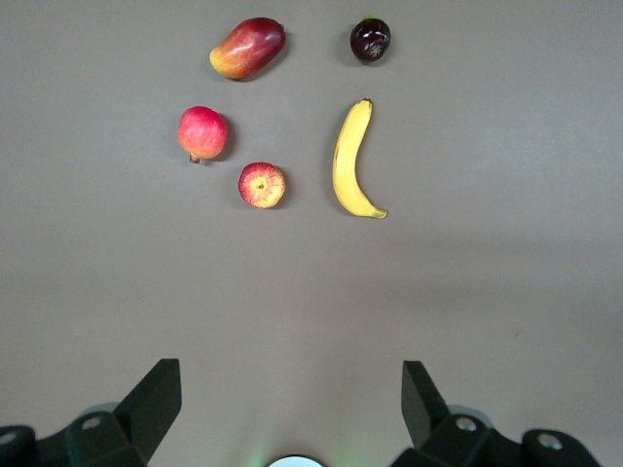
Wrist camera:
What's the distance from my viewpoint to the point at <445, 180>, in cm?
62.8 centimetres.
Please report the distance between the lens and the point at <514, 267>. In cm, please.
64.5 centimetres.
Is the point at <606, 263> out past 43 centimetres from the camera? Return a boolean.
True
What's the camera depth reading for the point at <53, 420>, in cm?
71.9 centimetres.
